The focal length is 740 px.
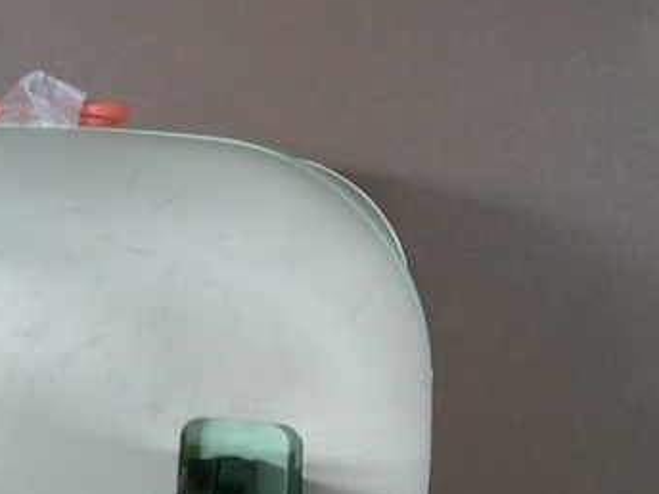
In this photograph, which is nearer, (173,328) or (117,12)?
(173,328)

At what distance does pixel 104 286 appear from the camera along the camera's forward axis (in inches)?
6.04

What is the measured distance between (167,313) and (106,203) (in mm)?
27

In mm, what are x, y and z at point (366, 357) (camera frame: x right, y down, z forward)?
(8, 23, 157)

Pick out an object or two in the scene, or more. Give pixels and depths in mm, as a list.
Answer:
- rice cooker [37,345]: 154 mm

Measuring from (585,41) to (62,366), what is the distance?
0.253 m

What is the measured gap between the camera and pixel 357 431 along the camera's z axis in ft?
0.515

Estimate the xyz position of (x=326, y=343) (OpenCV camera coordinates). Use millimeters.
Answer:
(-1, 20, 155)

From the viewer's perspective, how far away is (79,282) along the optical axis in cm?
15.3

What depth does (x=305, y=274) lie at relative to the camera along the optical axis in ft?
0.507

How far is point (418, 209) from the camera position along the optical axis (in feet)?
1.074

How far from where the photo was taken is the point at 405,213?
1.077 feet

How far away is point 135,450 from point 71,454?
1.4 cm

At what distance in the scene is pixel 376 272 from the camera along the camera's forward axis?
16.1 cm

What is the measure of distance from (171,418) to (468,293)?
198 mm

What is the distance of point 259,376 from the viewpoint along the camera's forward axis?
154 mm

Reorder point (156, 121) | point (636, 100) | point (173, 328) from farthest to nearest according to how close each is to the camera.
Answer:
point (156, 121) > point (636, 100) > point (173, 328)

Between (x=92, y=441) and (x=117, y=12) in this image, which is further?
(x=117, y=12)
